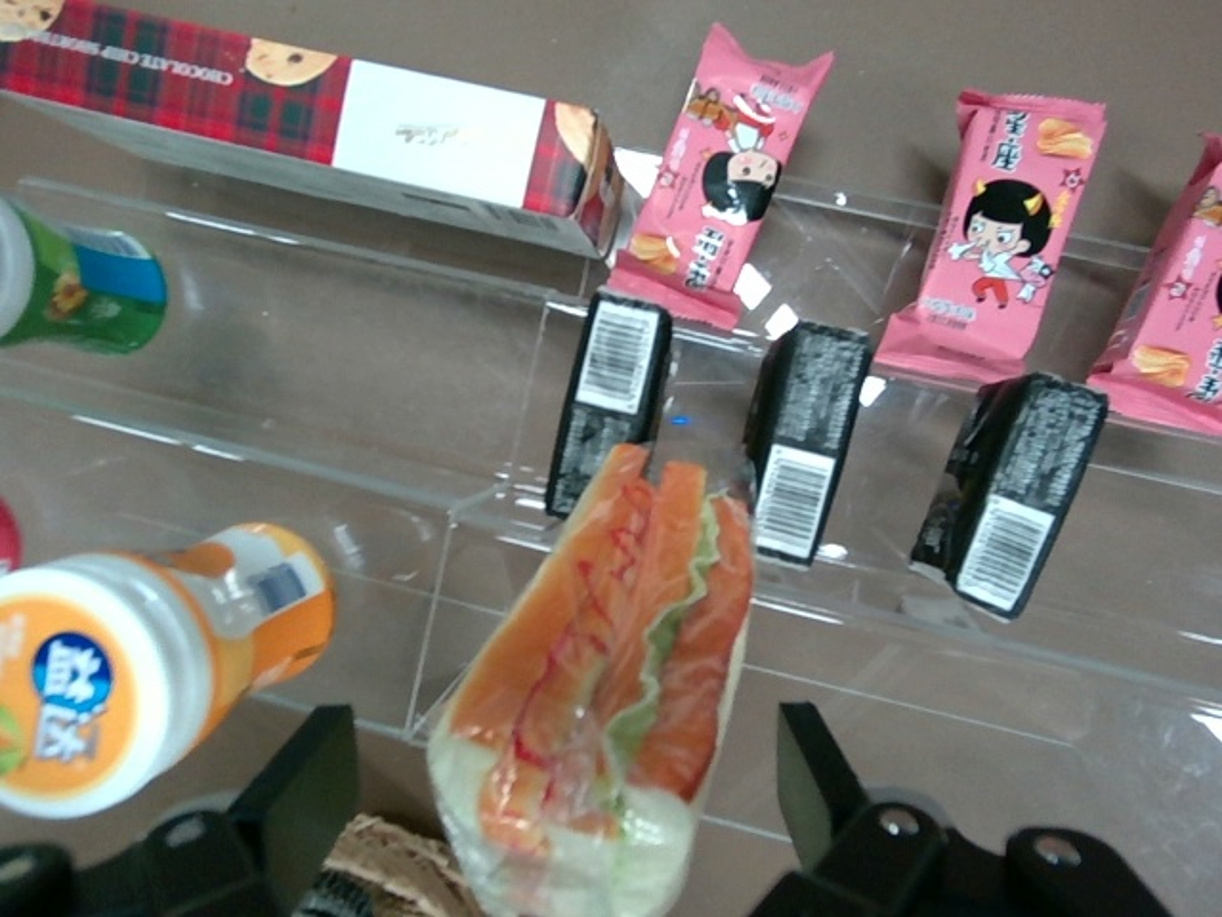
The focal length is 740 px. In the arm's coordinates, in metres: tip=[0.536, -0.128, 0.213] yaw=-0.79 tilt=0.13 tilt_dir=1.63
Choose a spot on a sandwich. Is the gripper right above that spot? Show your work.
Sandwich: pixel (611, 669)
Where the gripper would land: (573, 712)
Offset right in the image ≈ 0.010 m
Offset up in the image ≈ 0.013 m
Image right, in the arm's axes = (cos(yaw), sin(yaw)) = (cos(-0.79), sin(-0.79)) = (0.704, -0.710)
Image up, in the arm's axes = (-sin(yaw), cos(yaw)) = (0.710, 0.704)
Move = offset right × image right + offset up × image up = 0.010 × (0.704, -0.710) + 0.013 × (0.710, 0.704) = (0.016, 0.002) m
New position = tip + move = (0.536, -0.128) + (0.016, 0.002) = (0.552, -0.126) m
Distance to move = √(0.016² + 0.002²) = 0.016 m
Lined up (within 0.02 m)? 0.016 < 0.02, so yes
